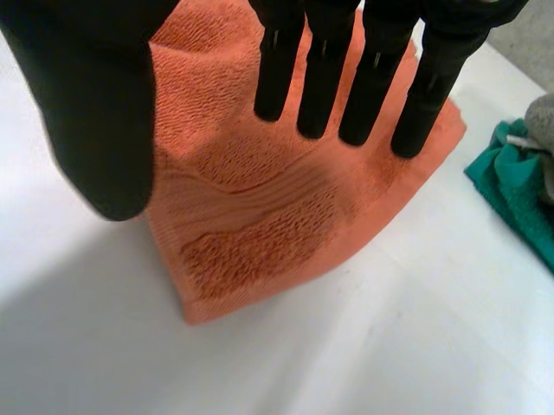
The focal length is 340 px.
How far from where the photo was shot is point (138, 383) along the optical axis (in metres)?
0.13

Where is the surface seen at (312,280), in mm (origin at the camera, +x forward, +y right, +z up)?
(184, 21, -41)

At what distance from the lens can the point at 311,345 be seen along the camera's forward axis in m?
0.17

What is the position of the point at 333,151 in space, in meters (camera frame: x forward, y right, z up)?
(0.220, 0.039, 0.034)

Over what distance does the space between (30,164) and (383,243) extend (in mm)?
202

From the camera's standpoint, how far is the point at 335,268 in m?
0.19

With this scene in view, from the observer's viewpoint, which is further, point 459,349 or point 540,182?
point 540,182

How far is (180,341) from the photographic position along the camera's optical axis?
0.14 meters

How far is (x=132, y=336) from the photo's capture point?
140mm

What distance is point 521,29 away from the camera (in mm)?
541

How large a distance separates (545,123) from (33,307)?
1.246 ft

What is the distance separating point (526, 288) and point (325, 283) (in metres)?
0.18

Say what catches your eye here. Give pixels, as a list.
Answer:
- towel [252,217]

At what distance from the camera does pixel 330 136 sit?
226 mm

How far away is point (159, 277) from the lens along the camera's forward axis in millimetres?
156

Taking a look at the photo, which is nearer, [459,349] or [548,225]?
[459,349]

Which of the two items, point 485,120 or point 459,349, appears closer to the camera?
point 459,349

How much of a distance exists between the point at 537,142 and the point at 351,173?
207mm
